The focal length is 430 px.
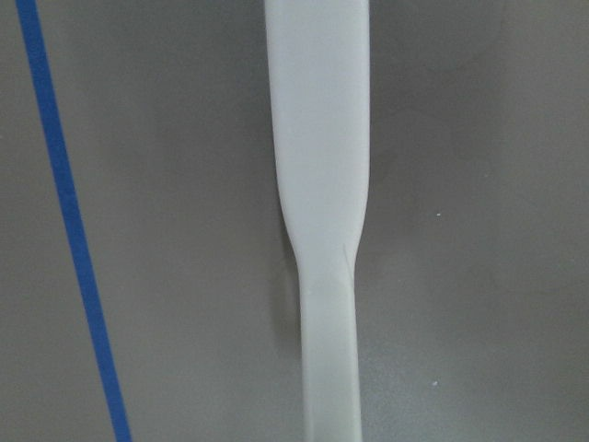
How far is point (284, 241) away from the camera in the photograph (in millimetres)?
234

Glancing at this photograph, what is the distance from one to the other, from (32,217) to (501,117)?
25.5 centimetres

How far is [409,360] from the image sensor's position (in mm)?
250

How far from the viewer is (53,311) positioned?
0.245 m

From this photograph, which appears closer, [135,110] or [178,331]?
[135,110]

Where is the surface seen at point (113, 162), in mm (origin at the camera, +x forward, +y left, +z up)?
(225, 96, 30)

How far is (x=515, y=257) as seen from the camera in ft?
0.770

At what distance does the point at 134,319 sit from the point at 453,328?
184 millimetres

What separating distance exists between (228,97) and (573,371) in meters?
0.253

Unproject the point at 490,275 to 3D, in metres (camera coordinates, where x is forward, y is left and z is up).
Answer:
(0.237, -0.109, -0.031)

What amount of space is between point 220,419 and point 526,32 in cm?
27.2

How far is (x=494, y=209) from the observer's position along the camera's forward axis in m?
0.229

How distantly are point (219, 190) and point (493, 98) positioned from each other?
0.489ft

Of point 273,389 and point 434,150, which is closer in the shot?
point 434,150

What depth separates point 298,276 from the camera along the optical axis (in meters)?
0.239

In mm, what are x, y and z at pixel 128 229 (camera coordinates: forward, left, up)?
(234, 92, -6)

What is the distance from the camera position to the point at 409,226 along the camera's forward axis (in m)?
0.231

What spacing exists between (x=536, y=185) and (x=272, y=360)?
0.175 m

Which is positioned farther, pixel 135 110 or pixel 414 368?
pixel 414 368

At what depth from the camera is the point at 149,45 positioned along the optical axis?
21.2cm

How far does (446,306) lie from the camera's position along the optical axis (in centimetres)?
24.2
